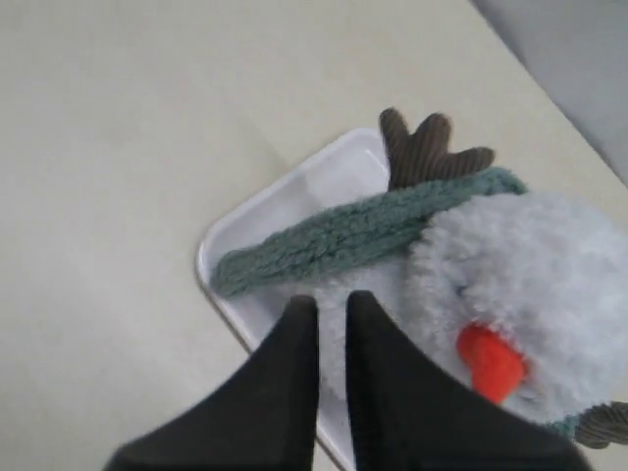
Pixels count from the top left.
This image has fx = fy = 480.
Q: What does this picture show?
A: A fluffy white plush toy with a red part, green fuzzy pieces and brown ends lies in a white tray, with dark gripper fingers in the foreground.
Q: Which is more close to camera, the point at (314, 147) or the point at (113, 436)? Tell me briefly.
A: The nearer one is the point at (113, 436).
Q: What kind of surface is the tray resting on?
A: It is resting on a plain, pale beige surface.
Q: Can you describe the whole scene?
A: A shallow white tray sits on a pale beige surface and holds a fluffy white soft toy with a bright red part, a long green fuzzy piece and brown ends. Two dark gripper fingers reach in from the bottom of the view. A grey area is visible in the upper right corner, beyond the beige surface.
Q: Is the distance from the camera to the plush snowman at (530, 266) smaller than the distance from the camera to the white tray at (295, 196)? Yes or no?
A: yes
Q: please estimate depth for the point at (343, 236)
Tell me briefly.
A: 254 mm from the camera.
